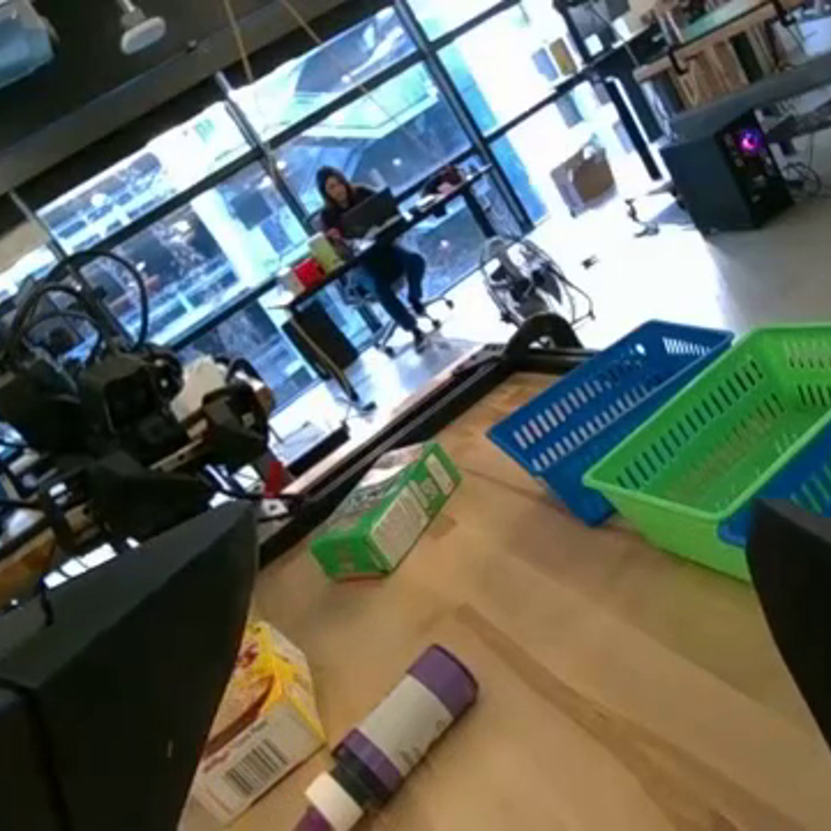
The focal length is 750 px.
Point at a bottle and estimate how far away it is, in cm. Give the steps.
Position in the image: (379, 751)
Endpoints: (358, 727), (409, 771)
Size in pixels = √((409 − 358)² + (771 − 727)²) = 67 px
Actual size ≈ 3.2 cm
Depth = focal length × actual size / size in pixels = 750 × 3.2 / 67 = 35.8 cm
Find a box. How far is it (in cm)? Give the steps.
Position in the image: (379, 520)
Endpoints: (335, 578), (437, 447)
Size in pixels = √((437 − 335)² + (578 − 447)²) = 166 px
Actual size ≈ 13.5 cm
Depth = focal length × actual size / size in pixels = 750 × 13.5 / 166 = 61.0 cm
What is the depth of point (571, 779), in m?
0.32
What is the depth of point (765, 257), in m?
3.05
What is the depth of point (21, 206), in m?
3.73
